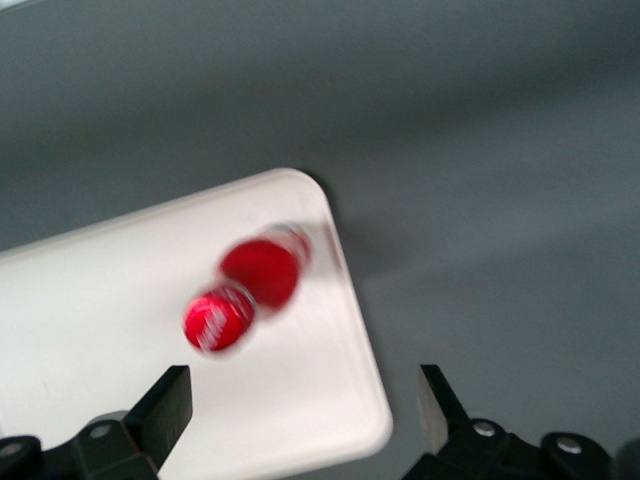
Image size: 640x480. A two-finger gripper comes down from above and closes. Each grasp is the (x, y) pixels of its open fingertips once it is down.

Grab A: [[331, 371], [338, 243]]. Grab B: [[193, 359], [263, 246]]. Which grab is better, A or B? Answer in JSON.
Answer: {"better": "B", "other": "misses"}

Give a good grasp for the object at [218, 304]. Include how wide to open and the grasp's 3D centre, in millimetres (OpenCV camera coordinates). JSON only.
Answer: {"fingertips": [[207, 260], [282, 321]], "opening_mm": 54, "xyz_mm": [-45, 29, 216]}

